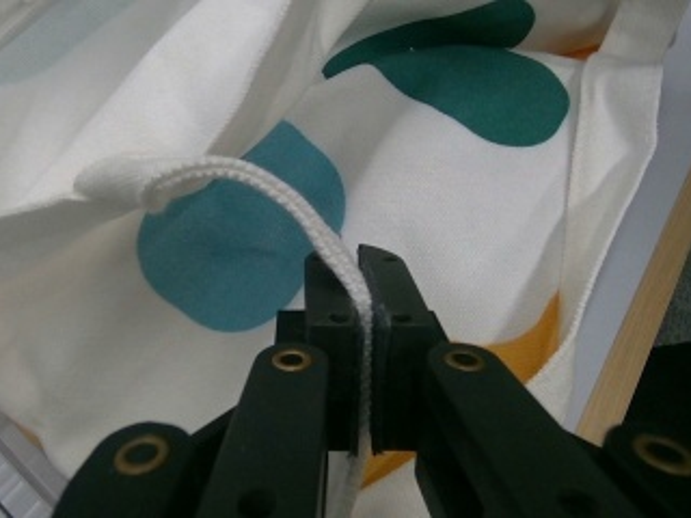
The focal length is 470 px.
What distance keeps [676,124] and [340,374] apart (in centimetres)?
27.9

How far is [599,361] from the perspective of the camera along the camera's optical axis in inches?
8.02

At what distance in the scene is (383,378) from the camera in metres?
0.082

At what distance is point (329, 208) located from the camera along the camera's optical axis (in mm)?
208

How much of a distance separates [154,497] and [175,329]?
141mm

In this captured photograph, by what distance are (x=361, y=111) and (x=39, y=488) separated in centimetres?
20.8

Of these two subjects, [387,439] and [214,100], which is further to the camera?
[214,100]

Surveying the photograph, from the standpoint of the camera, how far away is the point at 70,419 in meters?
0.161

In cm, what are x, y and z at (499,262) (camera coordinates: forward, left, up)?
(20.5, -6.5, -0.1)

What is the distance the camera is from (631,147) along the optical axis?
23.2 centimetres

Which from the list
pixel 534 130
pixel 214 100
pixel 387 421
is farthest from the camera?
pixel 534 130

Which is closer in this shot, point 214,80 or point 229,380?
point 214,80

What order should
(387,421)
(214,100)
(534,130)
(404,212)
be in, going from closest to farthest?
(387,421), (214,100), (404,212), (534,130)

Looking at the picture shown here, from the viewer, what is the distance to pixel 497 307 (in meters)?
0.196

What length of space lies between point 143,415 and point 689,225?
0.870 ft

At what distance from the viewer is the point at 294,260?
195 millimetres

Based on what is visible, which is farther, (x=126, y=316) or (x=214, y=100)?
(x=126, y=316)

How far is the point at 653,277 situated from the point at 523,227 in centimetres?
6.7

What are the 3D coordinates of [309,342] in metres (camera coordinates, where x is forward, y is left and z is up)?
(0.081, 0.006, -0.014)

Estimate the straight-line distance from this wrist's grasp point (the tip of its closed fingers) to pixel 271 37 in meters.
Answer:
0.083

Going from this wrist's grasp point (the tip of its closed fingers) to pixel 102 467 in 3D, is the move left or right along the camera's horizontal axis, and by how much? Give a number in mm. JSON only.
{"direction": "left", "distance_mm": 27}

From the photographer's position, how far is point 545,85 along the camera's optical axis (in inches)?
9.78

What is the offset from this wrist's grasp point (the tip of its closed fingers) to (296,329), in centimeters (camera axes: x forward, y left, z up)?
(-2.4, 0.8, -0.6)

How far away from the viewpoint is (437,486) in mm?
71

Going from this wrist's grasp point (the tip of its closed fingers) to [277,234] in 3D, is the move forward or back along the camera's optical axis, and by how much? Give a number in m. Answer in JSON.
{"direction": "forward", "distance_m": 0.083}

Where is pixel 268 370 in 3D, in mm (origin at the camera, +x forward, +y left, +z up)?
(70, 12, -17)

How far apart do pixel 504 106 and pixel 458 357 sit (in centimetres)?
19.8
